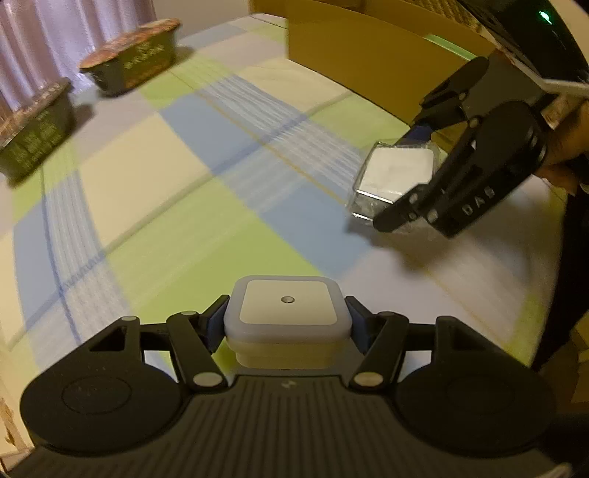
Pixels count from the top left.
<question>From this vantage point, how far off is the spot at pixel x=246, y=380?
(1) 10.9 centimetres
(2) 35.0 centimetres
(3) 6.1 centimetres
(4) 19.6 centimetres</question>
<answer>3</answer>
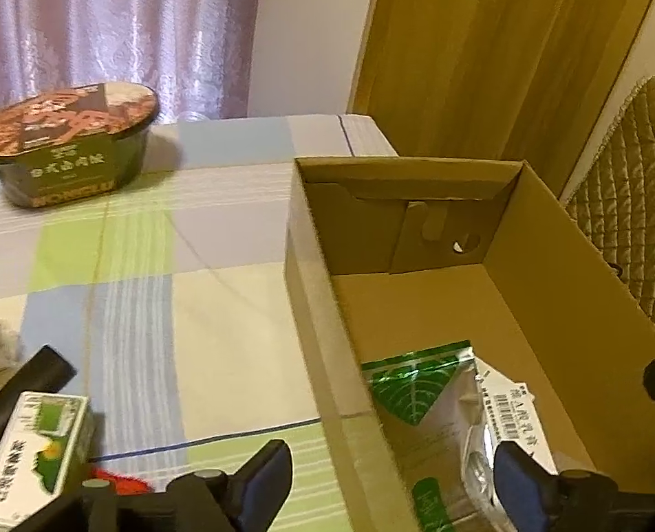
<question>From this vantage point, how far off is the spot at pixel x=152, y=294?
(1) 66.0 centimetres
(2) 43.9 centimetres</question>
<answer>2</answer>
